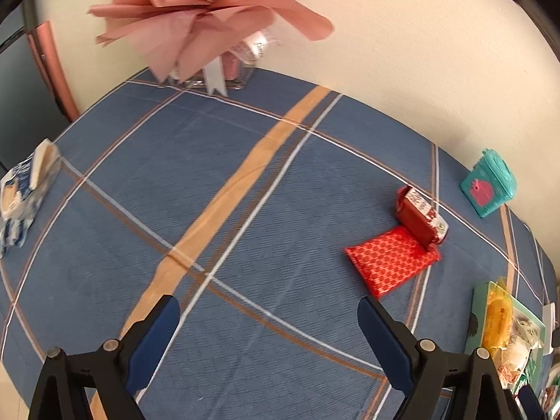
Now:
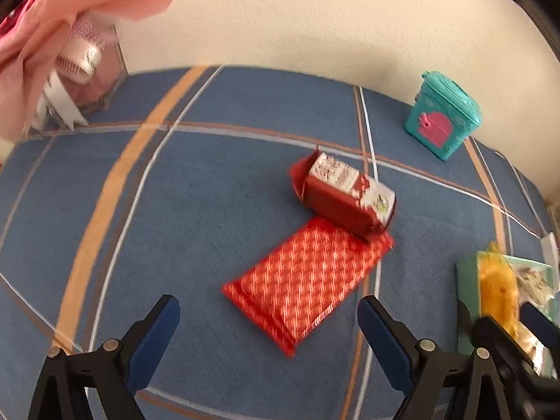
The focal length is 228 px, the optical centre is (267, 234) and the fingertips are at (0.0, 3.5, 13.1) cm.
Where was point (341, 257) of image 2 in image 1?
[411, 254]
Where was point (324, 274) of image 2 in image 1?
[401, 260]
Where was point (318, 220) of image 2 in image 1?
[402, 227]
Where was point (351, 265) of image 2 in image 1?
[416, 260]
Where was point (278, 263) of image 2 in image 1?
[378, 245]
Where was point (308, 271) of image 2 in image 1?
[393, 255]
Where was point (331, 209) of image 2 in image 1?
[412, 222]
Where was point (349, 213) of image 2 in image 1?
[423, 228]
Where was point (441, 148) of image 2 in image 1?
[482, 208]
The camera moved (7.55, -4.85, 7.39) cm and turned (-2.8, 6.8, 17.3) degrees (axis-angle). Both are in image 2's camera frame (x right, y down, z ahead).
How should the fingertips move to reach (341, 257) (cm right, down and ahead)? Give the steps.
In image 1: (411, 254)
Lens distortion: too large to triangulate
Depth by eye ≈ 15.0 cm
Right of the camera ≈ 5.1 cm
Down from the camera ≈ 1.6 cm
From the fingertips = (right, down, depth) − fingertips = (5.1, 1.6, 15.0) − (0.0, 3.5, 13.1) = (5.1, -1.9, 1.9) cm
Is that point where the fingertips would close? no
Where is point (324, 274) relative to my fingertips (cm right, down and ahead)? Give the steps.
In image 1: (401, 260)
Lens distortion: too large to triangulate
Depth by eye ≈ 14.4 cm
Right of the camera = (x − centre x) × depth ÷ focal length = (324 − 267) × 14.4 ÷ 228 = 3.6 cm
Down from the camera = (y − centre y) × depth ÷ focal length = (274 − 234) × 14.4 ÷ 228 = 2.5 cm
From the fingertips = (right, down, depth) − fingertips = (3.6, 2.5, 14.4) − (0.0, 3.5, 13.1) = (3.6, -1.0, 1.3) cm
Is that point where the fingertips would close? maybe
